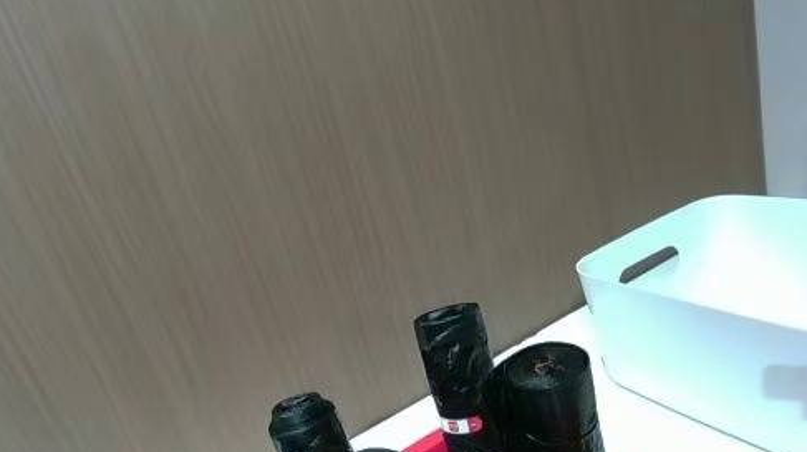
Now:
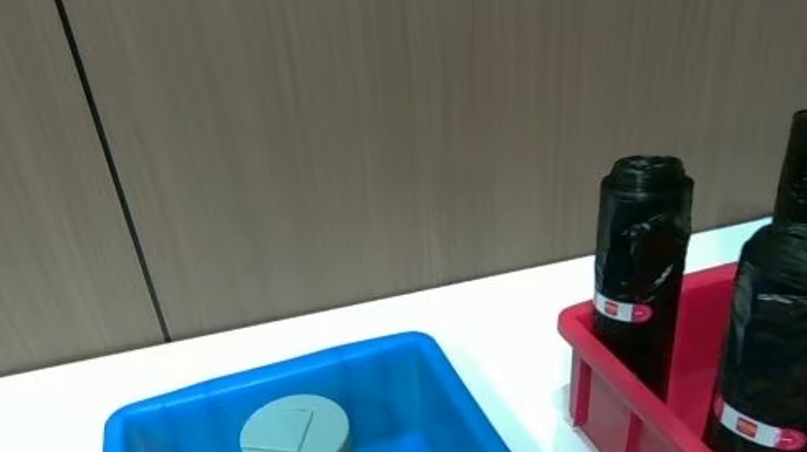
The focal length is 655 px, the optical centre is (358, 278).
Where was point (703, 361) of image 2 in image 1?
out of view
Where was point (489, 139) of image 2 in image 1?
[232, 372]
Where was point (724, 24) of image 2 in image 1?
[393, 229]
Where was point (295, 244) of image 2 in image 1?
out of view
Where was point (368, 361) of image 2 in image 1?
out of view
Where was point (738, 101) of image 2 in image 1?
[430, 279]
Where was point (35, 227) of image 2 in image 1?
out of view
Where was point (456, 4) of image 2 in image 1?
[164, 280]
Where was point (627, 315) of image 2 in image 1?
out of view
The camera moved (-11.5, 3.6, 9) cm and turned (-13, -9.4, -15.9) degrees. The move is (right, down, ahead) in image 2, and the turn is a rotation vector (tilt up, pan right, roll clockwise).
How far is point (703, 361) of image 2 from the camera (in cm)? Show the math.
Same point in image 1: out of view, so can't triangulate
Depth by eye: about 40.4 cm
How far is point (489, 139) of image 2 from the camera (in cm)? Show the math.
Same point in image 1: (232, 372)
Lens distortion: small
Without the rotation = (232, 372) rotated by (13, 9.4, 15.9) degrees = (340, 201)
Parallax in x = 340 - 489 = -149 px
Pixels from centre = 340 - 358 = -18 px
Depth = (focal length * move right - pixels from centre * move ahead) / parallax = (655 * (-11.5) - (-18) * 9) / (-149) = (-7532.5 - (-162)) / (-149) = -7370.5 / (-149) = 49.5 cm
